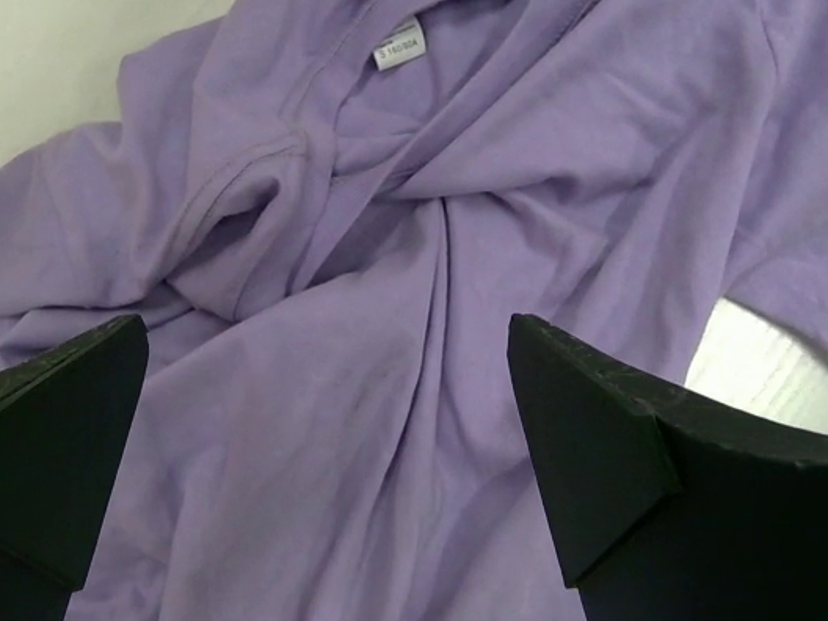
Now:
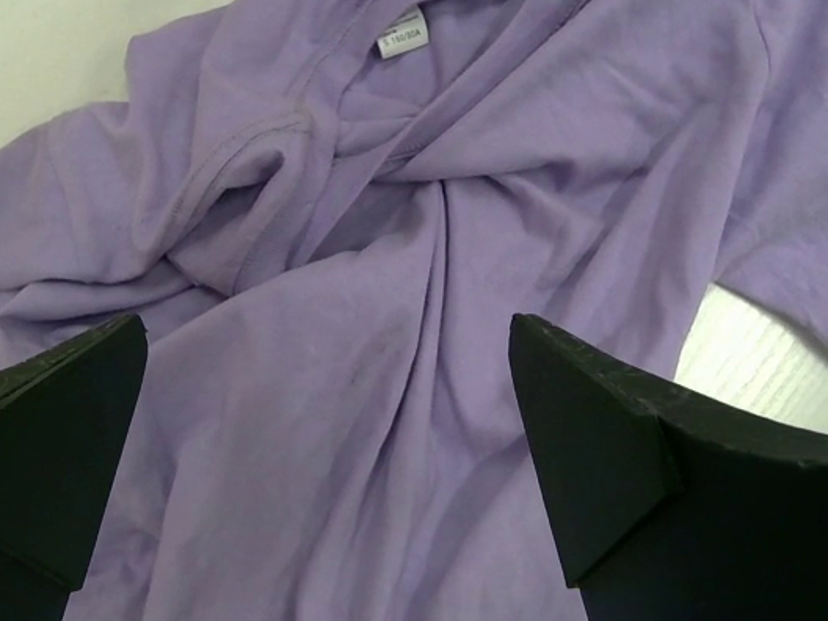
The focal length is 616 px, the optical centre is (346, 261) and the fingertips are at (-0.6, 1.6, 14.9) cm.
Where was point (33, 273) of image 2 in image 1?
[33, 300]
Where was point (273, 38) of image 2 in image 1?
[267, 53]
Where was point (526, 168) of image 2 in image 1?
[528, 184]
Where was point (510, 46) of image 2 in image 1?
[510, 58]
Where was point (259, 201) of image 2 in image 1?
[256, 226]
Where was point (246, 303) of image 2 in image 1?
[248, 331]
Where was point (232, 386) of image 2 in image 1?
[236, 414]
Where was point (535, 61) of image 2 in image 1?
[536, 74]
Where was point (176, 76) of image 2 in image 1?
[169, 94]
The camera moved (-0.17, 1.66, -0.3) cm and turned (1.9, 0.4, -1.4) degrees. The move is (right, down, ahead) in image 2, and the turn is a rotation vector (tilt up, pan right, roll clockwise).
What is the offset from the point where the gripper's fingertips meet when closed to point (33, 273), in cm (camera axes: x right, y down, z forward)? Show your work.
In image 1: (33, 300)
Lens distortion: small
With the camera's turn undone = (33, 300) rotated by (-1.9, -0.4, 1.4) degrees = (26, 313)
Parallax in y = 313 − 273 = 40 px
Pixels from centre = 313 − 261 = 52 px
Depth = (focal length × move down − pixels from centre × move ahead) ÷ parallax = (616 × 1.66 − 52 × (-0.3)) ÷ 40 = (1022.56 − (-15.6)) ÷ 40 = 1038.16 ÷ 40 = 26.0 cm
Right of the camera = (x − centre x) × depth ÷ focal length = (33 − 346) × 26.0 ÷ 616 = -13.2 cm
Down from the camera = (y − centre y) × depth ÷ focal length = (273 − 261) × 26.0 ÷ 616 = 0.5 cm
Offset = (right, down, depth) − fingertips = (-13.2, 0.5, 26.0) − (-0.6, 1.6, 14.9) = (-12.6, -1.1, 11.1) cm
If I closed now, would that point be between the fingertips? no
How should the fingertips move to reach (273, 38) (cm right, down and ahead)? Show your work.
In image 1: (267, 53)
Lens distortion: small
With the camera's turn undone = (267, 53) rotated by (-1.9, -0.4, 1.4) degrees = (268, 73)
Parallax in y = 73 − 38 = 35 px
Pixels from centre = 73 − 261 = -188 px
Depth = (focal length × move down − pixels from centre × move ahead) ÷ parallax = (616 × 1.66 − (-188) × (-0.3)) ÷ 35 = (1022.56 − 56.4) ÷ 35 = 966.16 ÷ 35 = 27.6 cm
Right of the camera = (x − centre x) × depth ÷ focal length = (273 − 346) × 27.6 ÷ 616 = -3.3 cm
Down from the camera = (y − centre y) × depth ÷ focal length = (38 − 261) × 27.6 ÷ 616 = -10.0 cm
Offset = (right, down, depth) − fingertips = (-3.3, -10.0, 27.6) − (-0.6, 1.6, 14.9) = (-2.7, -11.6, 12.7) cm
If I closed now, would that point be between the fingertips? no
